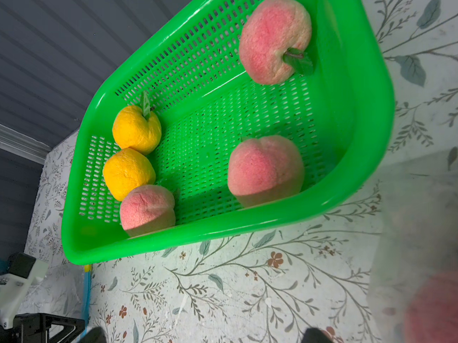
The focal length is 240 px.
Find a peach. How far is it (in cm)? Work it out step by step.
Location: (265, 172)
Opposite edges: (228, 178), (301, 159)
Size in pixels = sqrt((301 - 228)**2 + (178 - 159)**2) = 75 px
Physical size ~ 6.5 cm
Distance = focal length * physical size / size in pixels = 240 * 6.5 / 75 = 20.8 cm
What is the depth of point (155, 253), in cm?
34.8
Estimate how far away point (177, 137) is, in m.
0.380
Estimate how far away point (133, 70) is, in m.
0.338
